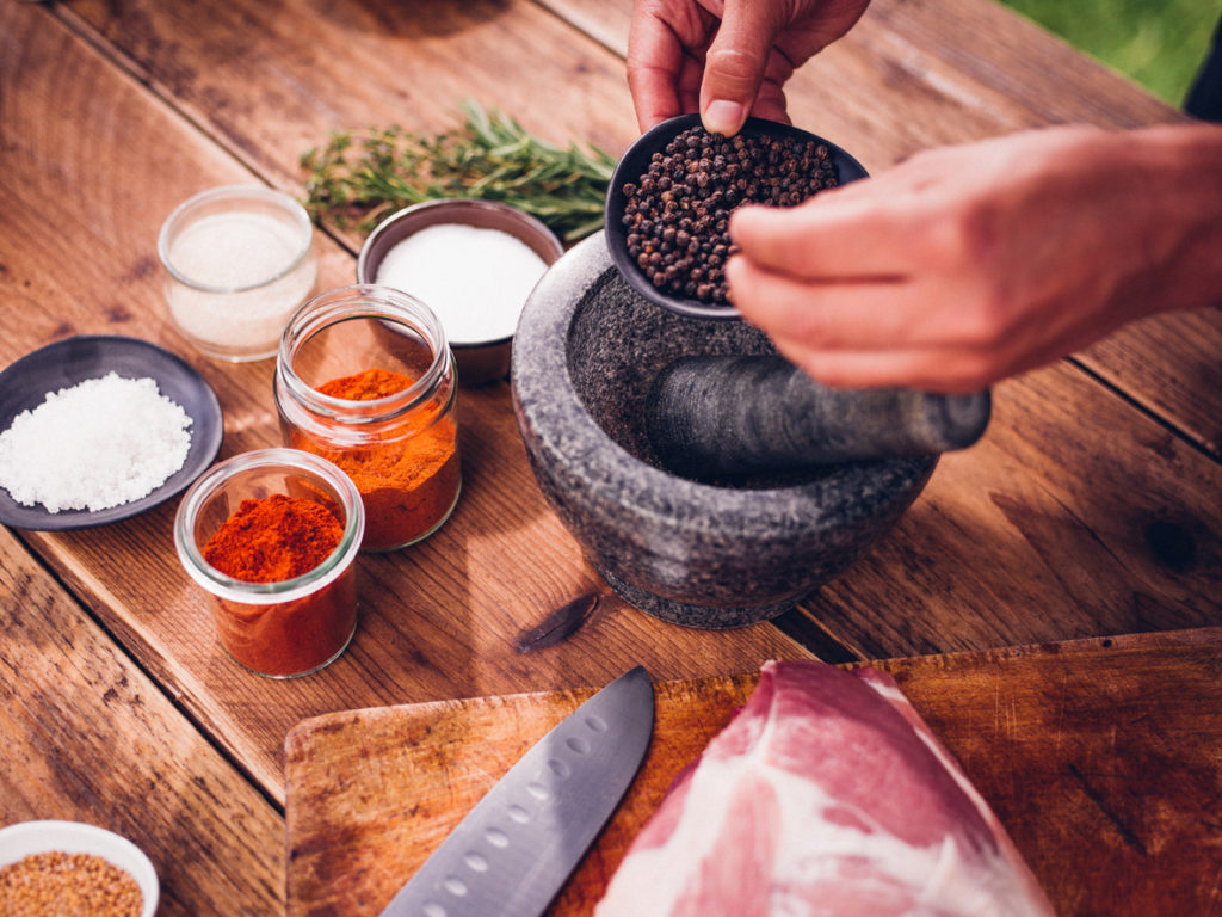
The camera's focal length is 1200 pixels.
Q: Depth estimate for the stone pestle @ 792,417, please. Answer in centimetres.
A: 41.3 centimetres, roughly.
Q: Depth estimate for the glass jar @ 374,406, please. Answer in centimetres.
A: 44.5 centimetres, roughly.
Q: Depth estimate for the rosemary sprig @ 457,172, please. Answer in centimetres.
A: 60.7 centimetres, roughly.
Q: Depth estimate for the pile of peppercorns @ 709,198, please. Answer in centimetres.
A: 43.4 centimetres, roughly.
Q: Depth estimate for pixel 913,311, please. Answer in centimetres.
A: 33.3 centimetres, roughly.
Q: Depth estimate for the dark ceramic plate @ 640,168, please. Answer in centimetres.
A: 44.8 centimetres, roughly.
